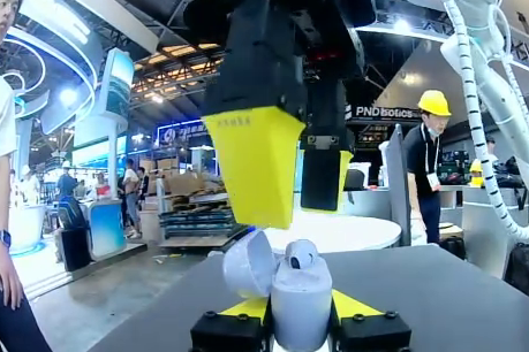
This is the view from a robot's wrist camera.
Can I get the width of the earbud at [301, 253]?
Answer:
The breadth of the earbud at [301, 253] is about 1.4 centimeters.
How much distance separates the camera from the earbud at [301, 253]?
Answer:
Along the camera's viewing axis, the earbud at [301, 253] is 10.2 centimeters out.
